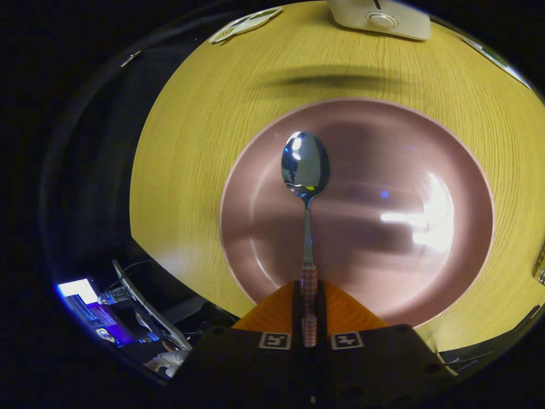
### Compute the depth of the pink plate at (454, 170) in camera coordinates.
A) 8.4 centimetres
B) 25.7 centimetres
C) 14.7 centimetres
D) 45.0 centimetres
A) 8.4 centimetres

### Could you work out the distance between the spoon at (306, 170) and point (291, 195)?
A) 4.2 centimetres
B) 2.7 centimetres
B) 2.7 centimetres

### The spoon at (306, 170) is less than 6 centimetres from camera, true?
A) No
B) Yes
A) No

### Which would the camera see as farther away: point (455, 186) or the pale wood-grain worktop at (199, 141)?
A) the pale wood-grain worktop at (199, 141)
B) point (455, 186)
A) the pale wood-grain worktop at (199, 141)

